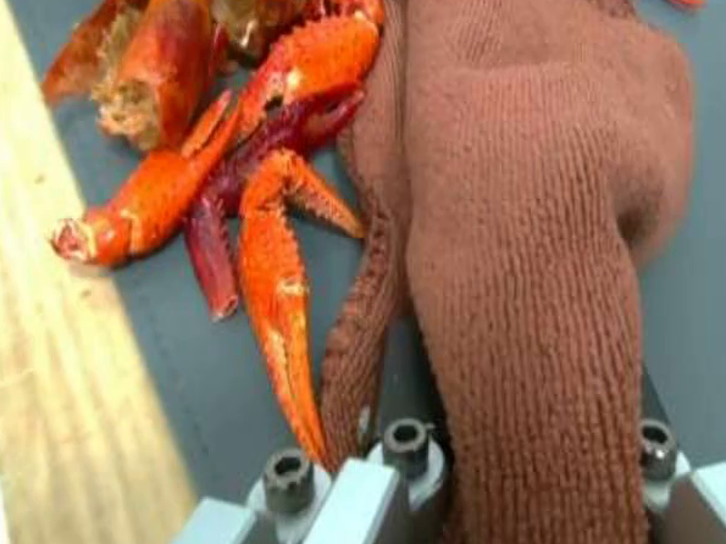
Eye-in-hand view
Prompt: Let me know the depth of the spot at (87, 89). (Unit: inches) No need to be exact. Return JSON.
Response: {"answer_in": 7}

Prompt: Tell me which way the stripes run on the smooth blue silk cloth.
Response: The cloth isn't smooth blue silk; it's a ribbed, reddish-brown fabric.

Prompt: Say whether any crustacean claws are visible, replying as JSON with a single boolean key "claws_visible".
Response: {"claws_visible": true}

Prompt: The spot at (272, 253) closer than the spot at (618, 282)? Return JSON.
Response: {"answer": false}

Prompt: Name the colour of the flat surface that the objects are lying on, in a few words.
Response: Dark grey

Prompt: What's the depth of the spot at (253, 156) in this frame, in inches? No need to be exact. Return JSON.
Response: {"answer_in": 6}

Prompt: From this vantage point, how far off is the rust-red towel at (536, 215), in inches? No need to be exact. Return JSON.
Response: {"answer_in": 4}

